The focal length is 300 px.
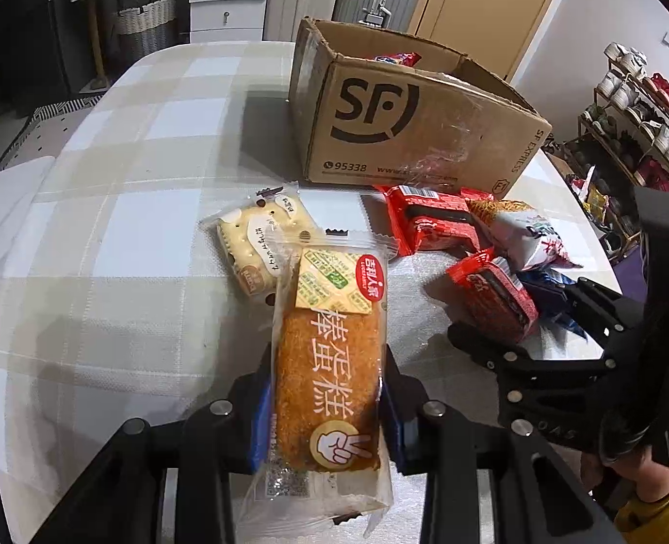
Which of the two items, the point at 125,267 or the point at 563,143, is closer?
the point at 125,267

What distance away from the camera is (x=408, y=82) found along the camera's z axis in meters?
0.168

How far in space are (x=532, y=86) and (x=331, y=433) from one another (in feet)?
10.265

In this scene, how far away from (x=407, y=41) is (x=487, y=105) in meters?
0.173

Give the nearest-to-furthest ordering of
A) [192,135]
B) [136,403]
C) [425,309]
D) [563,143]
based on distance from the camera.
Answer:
[136,403]
[425,309]
[192,135]
[563,143]

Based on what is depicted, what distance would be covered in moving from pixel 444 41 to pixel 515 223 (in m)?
2.545

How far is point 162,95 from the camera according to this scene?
0.300m

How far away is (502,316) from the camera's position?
18.7 cm

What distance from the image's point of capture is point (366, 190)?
0.252 meters

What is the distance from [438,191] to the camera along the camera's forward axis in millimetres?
262

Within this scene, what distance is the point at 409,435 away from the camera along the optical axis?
6.7 cm

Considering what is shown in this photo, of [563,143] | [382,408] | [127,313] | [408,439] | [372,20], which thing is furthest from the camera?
[563,143]

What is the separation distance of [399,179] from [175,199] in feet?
0.617

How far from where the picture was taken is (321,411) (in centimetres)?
8.7

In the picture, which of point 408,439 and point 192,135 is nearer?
point 408,439

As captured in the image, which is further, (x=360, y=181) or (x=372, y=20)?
(x=372, y=20)

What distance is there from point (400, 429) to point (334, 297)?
0.170 ft

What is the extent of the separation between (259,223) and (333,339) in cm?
12.0

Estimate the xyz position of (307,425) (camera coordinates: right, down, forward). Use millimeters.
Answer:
(-8, 48, 85)

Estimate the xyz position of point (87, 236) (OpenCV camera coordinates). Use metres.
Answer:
(-0.200, -0.029, 0.178)

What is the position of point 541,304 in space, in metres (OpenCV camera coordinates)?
(0.178, 0.027, 0.210)

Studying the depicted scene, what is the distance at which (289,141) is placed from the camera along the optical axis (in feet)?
0.904

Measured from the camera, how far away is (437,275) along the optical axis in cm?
22.4
